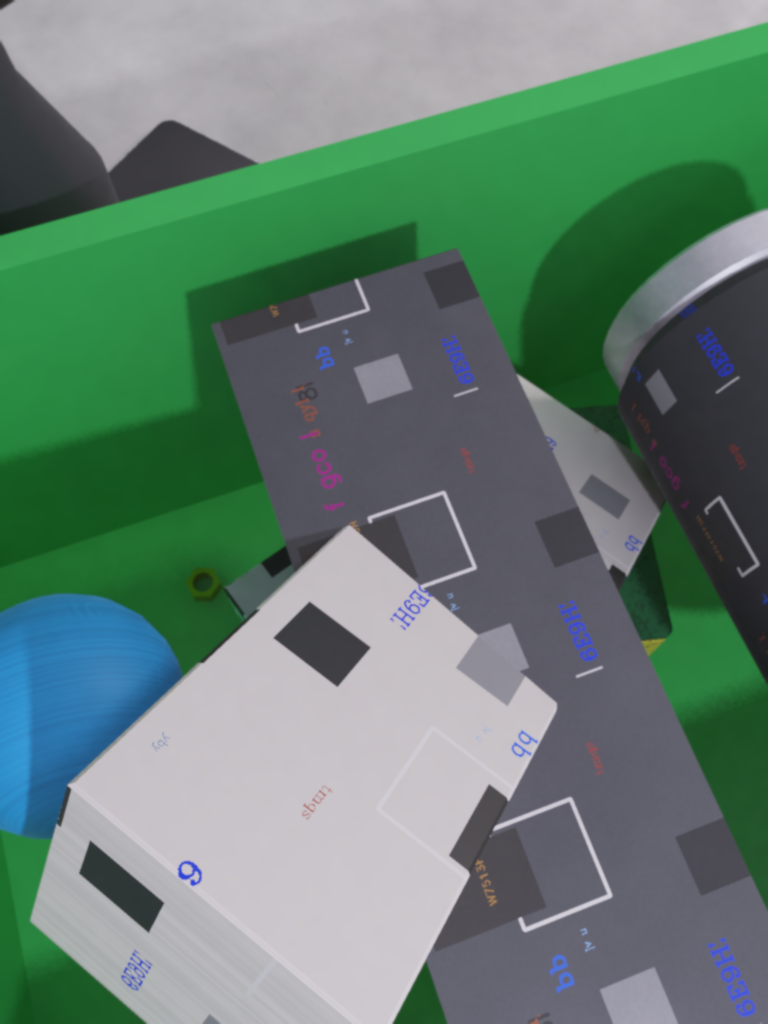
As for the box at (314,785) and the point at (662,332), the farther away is the point at (662,332).
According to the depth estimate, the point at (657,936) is nineteen centimetres from the camera.
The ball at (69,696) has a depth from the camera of twenty centimetres.
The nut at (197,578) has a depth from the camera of thirty-eight centimetres.
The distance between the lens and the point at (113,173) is forty-seven centimetres.
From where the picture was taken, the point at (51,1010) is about thirty-two centimetres away.
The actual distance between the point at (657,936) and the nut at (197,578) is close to twenty-four centimetres.
